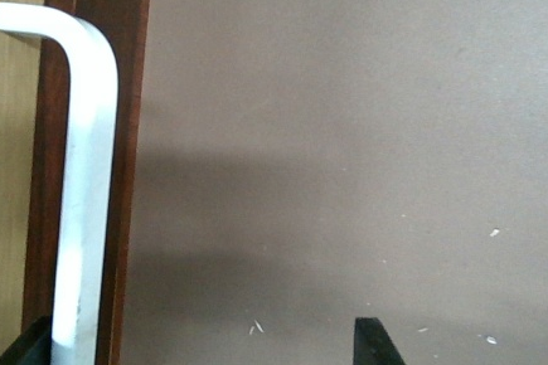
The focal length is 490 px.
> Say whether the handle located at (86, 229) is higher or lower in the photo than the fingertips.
higher
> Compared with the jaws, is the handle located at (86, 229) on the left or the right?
left
